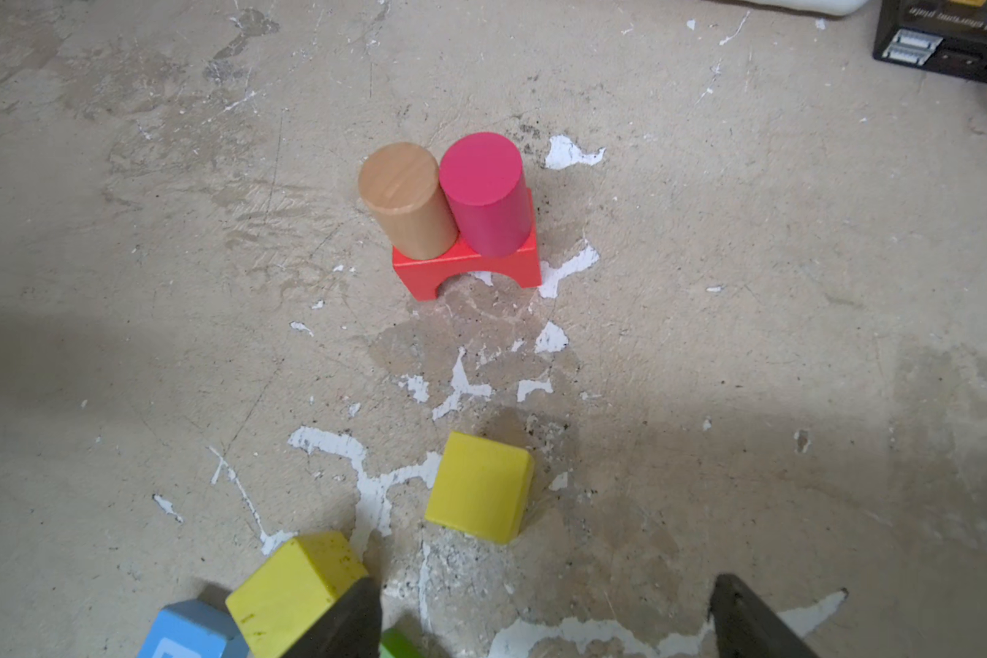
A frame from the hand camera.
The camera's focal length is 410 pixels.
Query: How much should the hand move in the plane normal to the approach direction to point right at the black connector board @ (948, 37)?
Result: 20.3 cm to the right, 13.1 cm up
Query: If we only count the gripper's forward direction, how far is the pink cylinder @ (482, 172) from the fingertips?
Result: 9.5 cm
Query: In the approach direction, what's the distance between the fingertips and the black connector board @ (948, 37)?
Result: 18.8 cm
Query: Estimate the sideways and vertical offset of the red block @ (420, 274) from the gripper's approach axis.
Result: 5.1 cm to the left, 4.0 cm up
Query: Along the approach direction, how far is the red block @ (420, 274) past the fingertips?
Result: 11.4 cm
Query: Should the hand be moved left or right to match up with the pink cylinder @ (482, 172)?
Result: left
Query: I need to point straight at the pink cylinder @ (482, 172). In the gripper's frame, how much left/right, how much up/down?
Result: 2.0 cm to the left, 7.9 cm up
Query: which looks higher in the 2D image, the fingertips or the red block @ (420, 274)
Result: the red block @ (420, 274)
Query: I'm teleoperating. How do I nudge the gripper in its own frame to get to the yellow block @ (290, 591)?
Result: 8.3 cm to the left, 3.7 cm down, 3.0 cm forward
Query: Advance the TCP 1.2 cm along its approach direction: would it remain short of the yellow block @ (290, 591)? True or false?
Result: true
